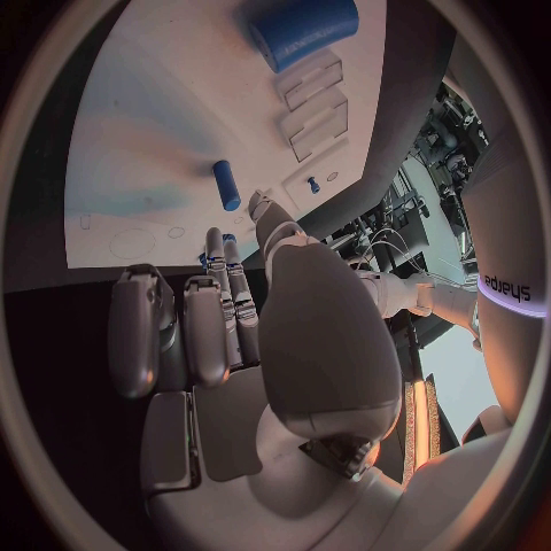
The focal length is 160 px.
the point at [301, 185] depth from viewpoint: 226 millimetres
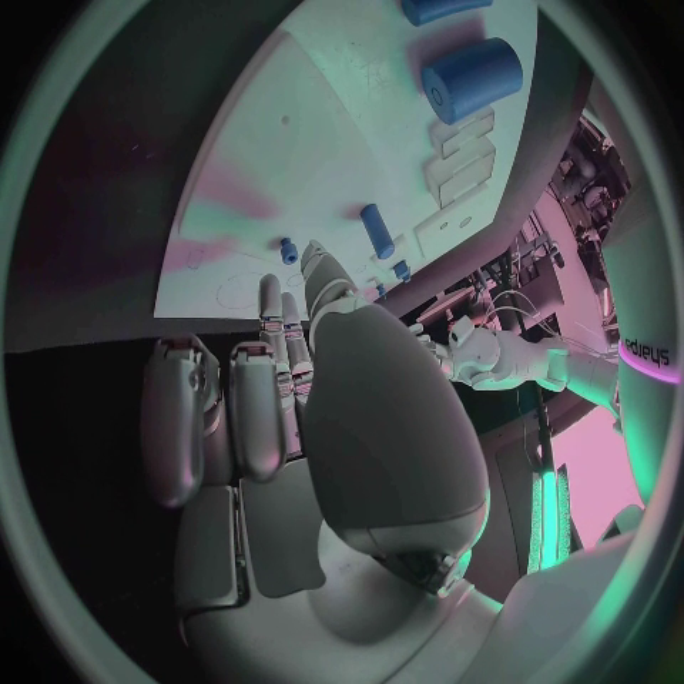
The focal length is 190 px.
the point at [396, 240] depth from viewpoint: 230 millimetres
